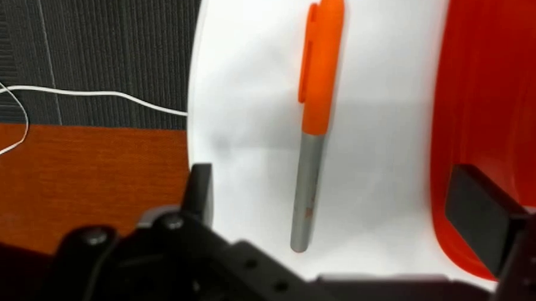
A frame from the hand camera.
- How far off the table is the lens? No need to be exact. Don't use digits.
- Two hundred two millimetres
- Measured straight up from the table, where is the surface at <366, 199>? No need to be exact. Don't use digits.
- Zero millimetres
